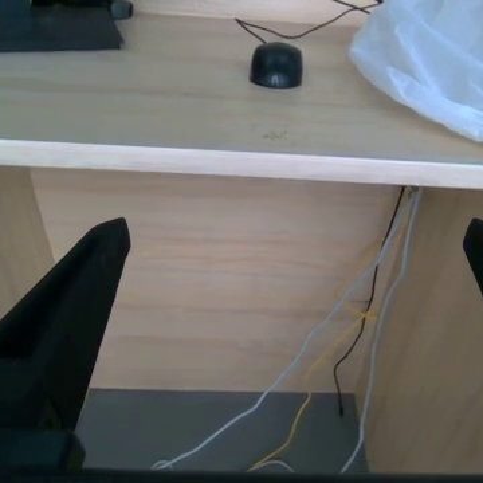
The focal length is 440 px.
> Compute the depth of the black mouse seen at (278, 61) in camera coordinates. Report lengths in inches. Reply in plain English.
Measured from the camera, the black mouse seen at (278, 61) is 16.3in away.
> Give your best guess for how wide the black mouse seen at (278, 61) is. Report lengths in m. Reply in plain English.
The black mouse seen at (278, 61) has a width of 0.049m.
